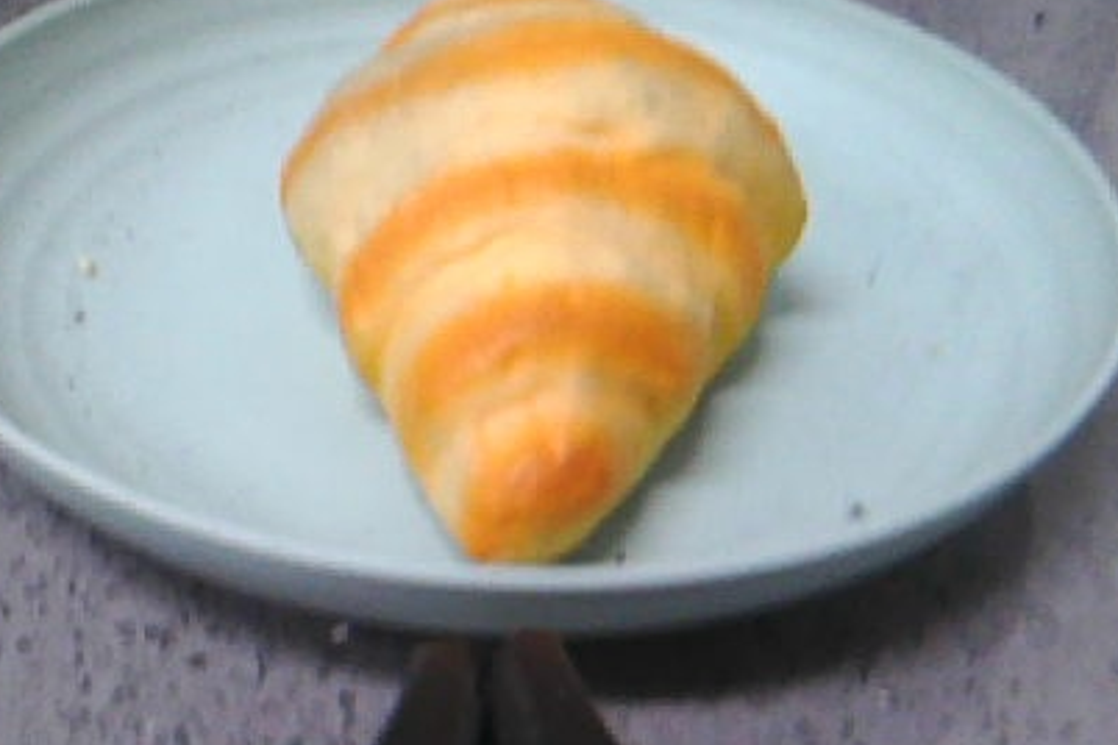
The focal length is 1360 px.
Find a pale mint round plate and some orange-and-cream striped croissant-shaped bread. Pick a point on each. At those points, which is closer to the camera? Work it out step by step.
Pale mint round plate: pixel (93, 282), depth ~ 23.5 cm
Orange-and-cream striped croissant-shaped bread: pixel (543, 207), depth ~ 19.2 cm
Comparison: 19.2 < 23.5
Closer to the camera: orange-and-cream striped croissant-shaped bread
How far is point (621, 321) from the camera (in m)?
0.186
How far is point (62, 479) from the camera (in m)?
0.164
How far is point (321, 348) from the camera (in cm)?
22.5
